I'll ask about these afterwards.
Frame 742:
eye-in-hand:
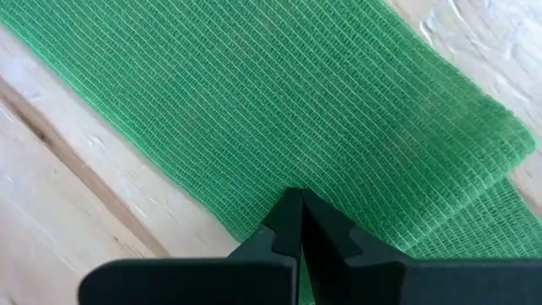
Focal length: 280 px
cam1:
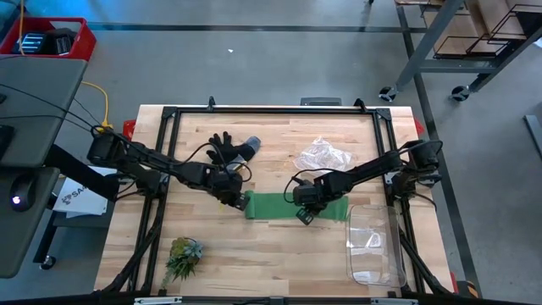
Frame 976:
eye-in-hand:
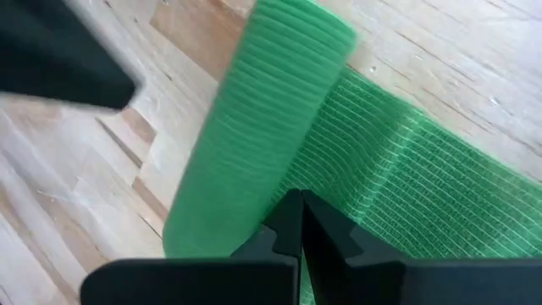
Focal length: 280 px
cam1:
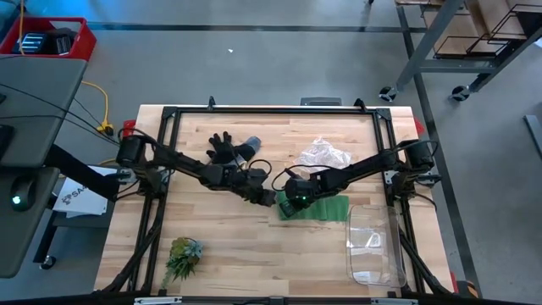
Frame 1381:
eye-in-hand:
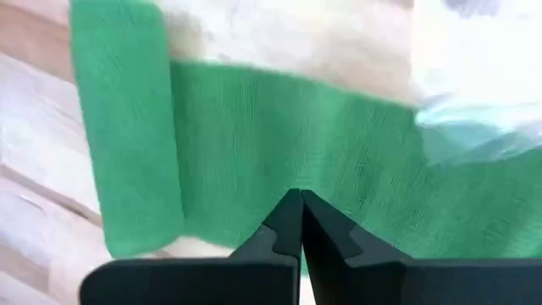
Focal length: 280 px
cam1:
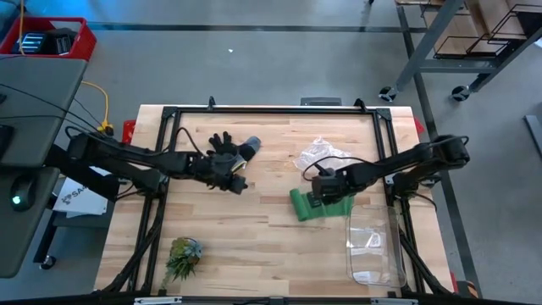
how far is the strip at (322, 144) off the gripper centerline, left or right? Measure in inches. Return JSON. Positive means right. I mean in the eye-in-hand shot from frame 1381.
{"right_in": 0.4}
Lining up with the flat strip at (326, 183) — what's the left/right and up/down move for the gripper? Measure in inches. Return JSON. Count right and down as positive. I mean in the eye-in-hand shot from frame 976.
{"right_in": 0.3, "down_in": -0.4}
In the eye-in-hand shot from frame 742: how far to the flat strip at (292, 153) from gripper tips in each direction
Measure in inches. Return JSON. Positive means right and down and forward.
{"right_in": -0.2, "down_in": -0.8, "forward_in": 0.0}
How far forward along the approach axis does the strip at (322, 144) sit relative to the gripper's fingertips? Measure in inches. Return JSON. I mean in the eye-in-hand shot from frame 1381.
{"estimate_in": 0.9}
